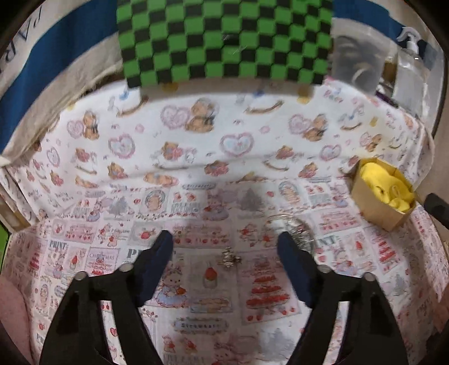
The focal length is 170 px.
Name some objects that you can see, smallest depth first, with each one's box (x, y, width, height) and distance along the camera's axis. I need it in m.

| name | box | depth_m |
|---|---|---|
| small silver metal object | [119, 263, 14, 9] | 0.068 |
| small silver metal object | [318, 264, 14, 9] | 0.070 |
| small silver metal object | [218, 247, 24, 21] | 0.155 |

